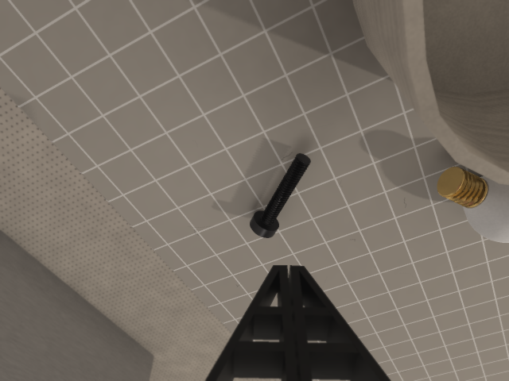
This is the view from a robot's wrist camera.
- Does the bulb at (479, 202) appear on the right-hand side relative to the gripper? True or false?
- True.
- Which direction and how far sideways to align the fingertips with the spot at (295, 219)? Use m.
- 0.007 m right.
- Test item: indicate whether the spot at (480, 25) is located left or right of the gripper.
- Right.
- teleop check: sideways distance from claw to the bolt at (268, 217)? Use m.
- 0.004 m left.
